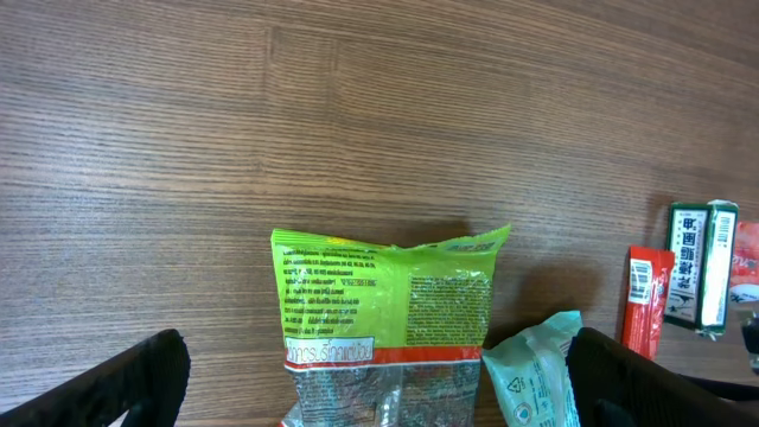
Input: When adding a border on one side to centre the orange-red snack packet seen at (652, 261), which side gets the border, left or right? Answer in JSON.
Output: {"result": "right"}
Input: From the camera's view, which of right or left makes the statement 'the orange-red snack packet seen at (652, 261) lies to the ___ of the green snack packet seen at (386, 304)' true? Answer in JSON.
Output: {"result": "right"}
